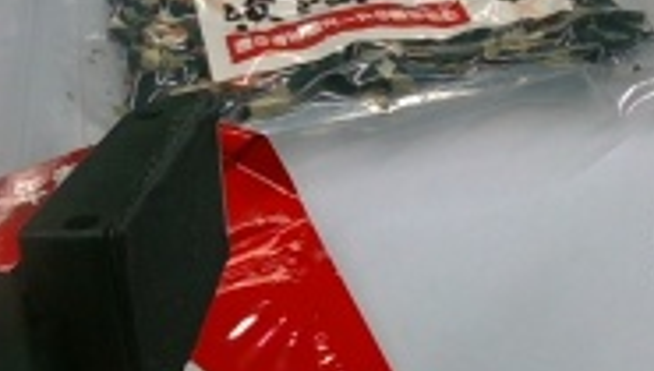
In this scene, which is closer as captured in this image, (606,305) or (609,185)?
(606,305)

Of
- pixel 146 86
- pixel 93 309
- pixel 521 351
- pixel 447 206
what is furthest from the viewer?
pixel 146 86

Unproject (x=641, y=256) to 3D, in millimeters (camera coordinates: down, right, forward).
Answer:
(19, 85, 200)

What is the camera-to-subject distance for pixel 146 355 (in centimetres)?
8.0

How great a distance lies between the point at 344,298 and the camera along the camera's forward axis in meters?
0.19

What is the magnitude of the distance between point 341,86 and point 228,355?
0.09m

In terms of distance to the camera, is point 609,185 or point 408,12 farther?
point 408,12

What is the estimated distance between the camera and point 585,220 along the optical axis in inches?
8.24

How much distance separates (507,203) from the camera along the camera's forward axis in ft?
0.70

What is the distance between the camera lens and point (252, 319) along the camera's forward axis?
0.599 ft

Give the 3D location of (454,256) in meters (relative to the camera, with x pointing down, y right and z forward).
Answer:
(0.019, 0.034, 0.203)

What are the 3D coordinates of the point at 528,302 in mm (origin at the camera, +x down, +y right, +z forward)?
(30, 52, 192)

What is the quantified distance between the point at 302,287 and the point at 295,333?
0.039ft

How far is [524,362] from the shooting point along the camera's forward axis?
0.18m

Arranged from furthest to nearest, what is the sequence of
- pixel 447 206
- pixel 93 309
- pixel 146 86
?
pixel 146 86
pixel 447 206
pixel 93 309

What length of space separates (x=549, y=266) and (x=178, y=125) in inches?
5.11

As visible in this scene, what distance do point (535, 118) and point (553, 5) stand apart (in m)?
0.04

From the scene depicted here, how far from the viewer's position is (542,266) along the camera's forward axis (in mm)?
199

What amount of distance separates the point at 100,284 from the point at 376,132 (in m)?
0.17

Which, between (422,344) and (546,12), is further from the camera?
(546,12)

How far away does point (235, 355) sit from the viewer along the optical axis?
0.18 meters

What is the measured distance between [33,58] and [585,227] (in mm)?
173

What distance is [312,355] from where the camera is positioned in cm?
17.8
